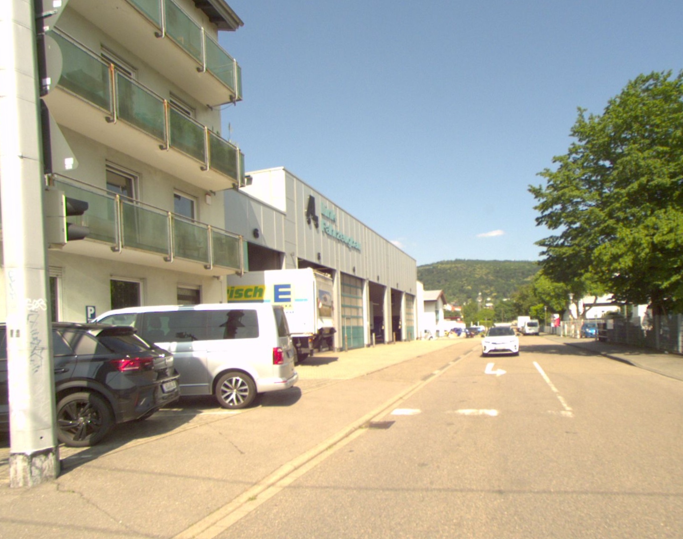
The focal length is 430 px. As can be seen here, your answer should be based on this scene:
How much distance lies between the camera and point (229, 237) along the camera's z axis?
13.6 meters

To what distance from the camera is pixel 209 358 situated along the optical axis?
7631mm

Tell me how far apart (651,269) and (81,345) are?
23498 mm

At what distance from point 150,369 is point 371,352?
19856mm

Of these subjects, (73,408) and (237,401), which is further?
(237,401)

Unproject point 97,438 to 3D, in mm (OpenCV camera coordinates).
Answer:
(-2890, 2029, 5128)

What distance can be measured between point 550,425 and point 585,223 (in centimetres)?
1534

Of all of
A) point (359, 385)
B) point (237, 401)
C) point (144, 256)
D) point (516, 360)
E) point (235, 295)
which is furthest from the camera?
point (516, 360)

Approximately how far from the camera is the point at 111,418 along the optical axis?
5.07m

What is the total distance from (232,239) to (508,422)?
469 inches

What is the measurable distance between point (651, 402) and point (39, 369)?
33.4ft

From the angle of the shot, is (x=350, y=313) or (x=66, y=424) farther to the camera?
(x=350, y=313)

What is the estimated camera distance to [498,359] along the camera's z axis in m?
20.2

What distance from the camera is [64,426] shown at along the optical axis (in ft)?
16.7

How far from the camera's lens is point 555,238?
2066 centimetres

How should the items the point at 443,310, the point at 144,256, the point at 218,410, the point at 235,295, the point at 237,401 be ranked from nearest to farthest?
1. the point at 237,401
2. the point at 218,410
3. the point at 144,256
4. the point at 235,295
5. the point at 443,310

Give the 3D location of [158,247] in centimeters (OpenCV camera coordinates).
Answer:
(-426, -45, 1076)

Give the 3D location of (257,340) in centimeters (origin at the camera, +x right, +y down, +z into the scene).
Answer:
(-146, 128, 765)

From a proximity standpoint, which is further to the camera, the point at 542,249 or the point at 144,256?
the point at 542,249

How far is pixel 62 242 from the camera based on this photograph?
15.3 ft

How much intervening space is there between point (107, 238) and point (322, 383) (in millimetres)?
6224

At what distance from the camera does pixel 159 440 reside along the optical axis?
6.05m

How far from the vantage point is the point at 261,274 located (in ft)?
65.6
